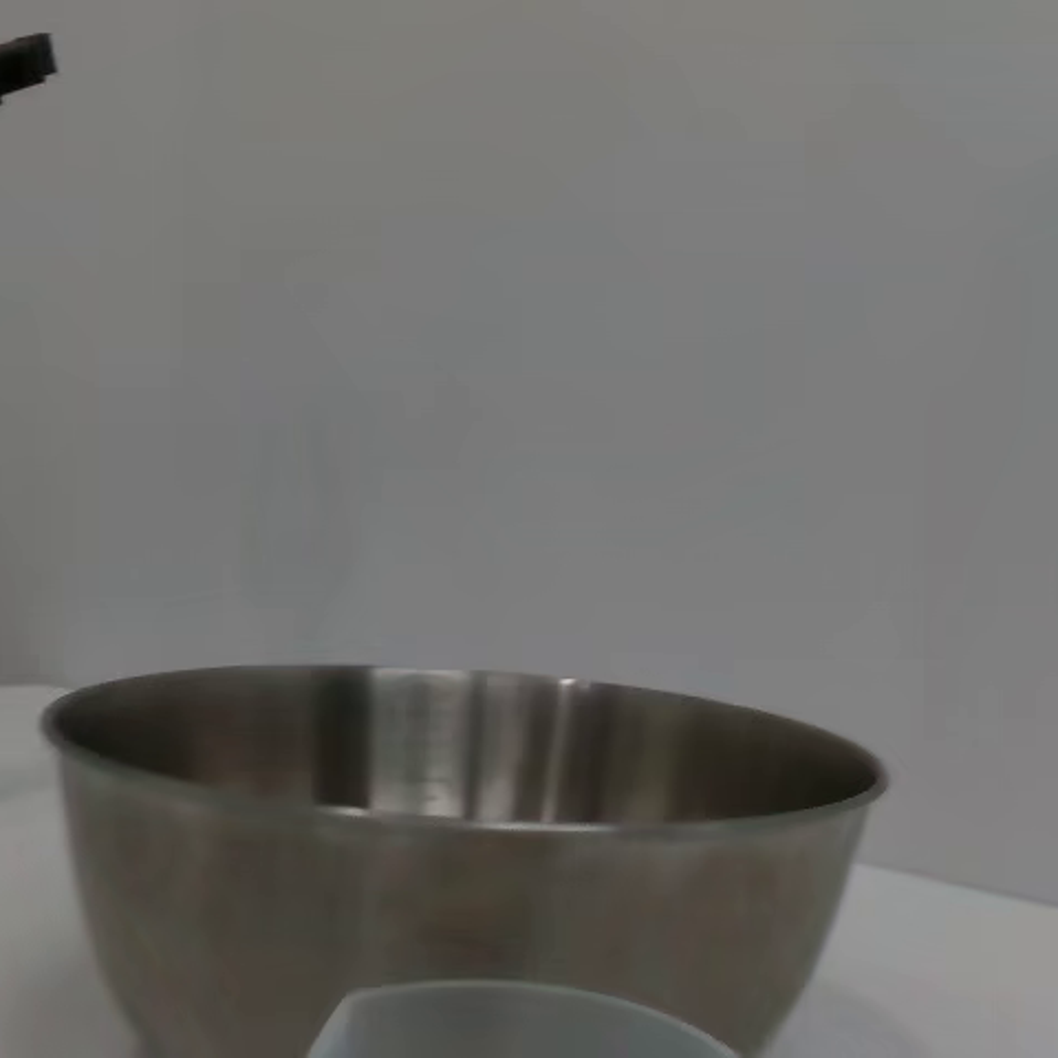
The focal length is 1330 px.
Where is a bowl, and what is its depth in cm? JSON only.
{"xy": [298, 836], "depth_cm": 29.3}
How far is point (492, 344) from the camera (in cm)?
69.8
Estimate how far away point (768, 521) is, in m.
0.62
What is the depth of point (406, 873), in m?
0.29
